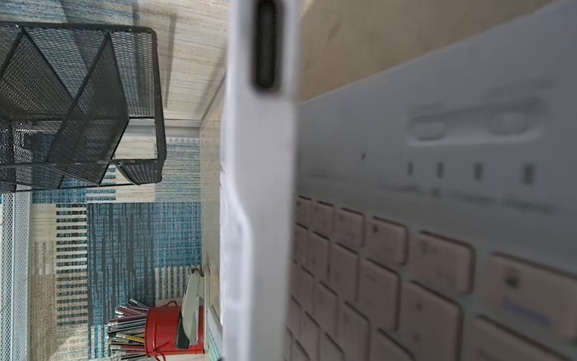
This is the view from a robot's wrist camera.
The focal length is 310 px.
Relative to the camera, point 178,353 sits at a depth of 23.2 inches.
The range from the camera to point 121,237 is 25.0 inches.
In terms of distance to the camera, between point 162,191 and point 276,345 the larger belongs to point 162,191.
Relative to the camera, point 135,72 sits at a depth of 14.3 inches.
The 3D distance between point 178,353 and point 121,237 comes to 10.5 inches.
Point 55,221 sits 23.0 inches from the camera.
